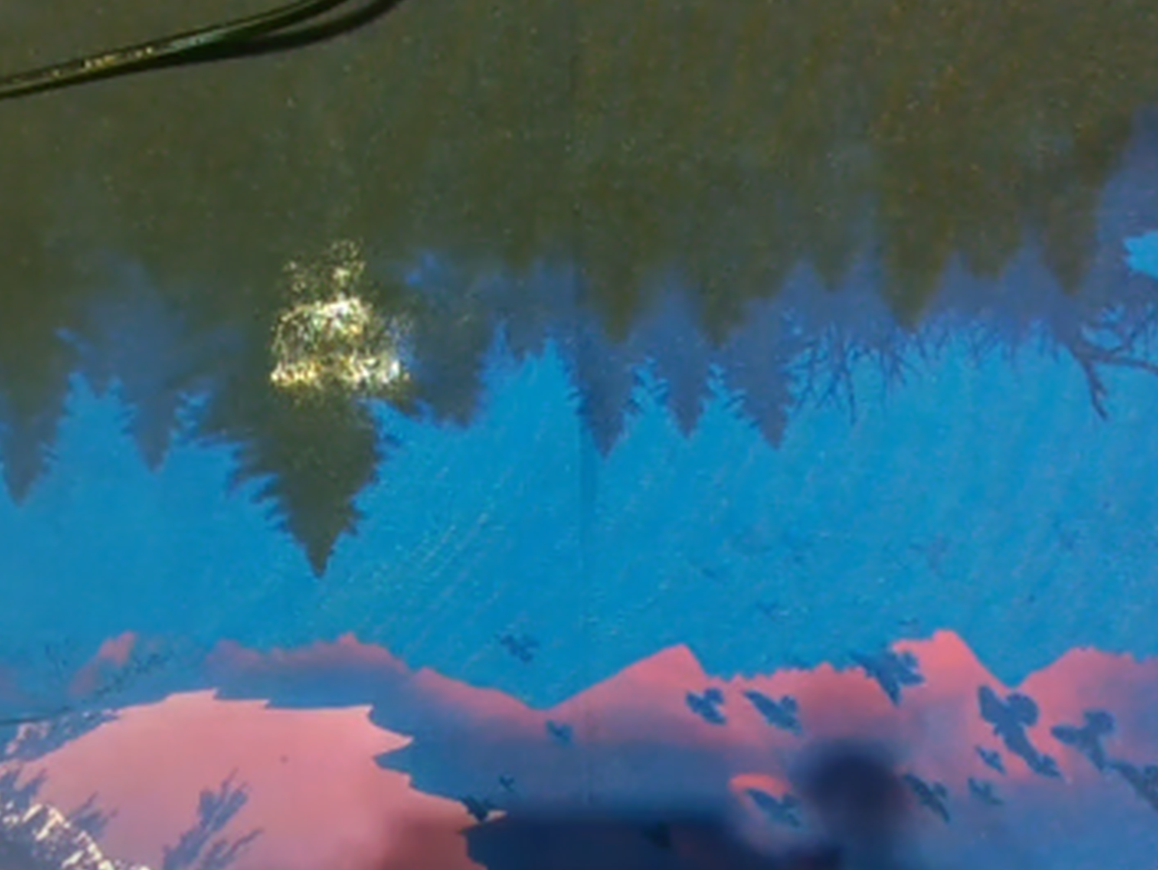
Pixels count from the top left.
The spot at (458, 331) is 0.0 cm above the table.
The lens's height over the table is 42.6 cm.
